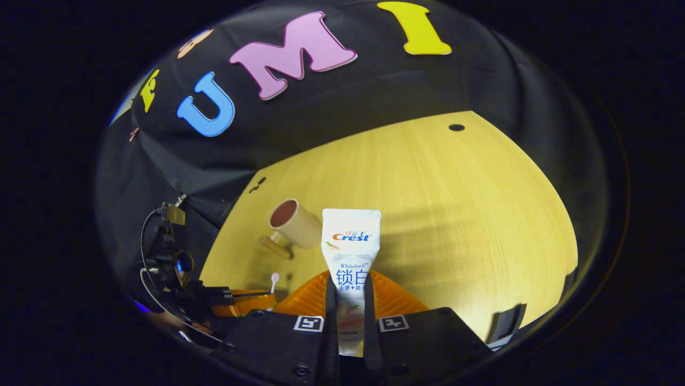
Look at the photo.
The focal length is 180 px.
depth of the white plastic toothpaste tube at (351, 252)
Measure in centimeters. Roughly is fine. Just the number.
13

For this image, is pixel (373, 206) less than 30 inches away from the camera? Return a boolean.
True

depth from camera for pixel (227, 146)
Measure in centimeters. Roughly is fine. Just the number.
65

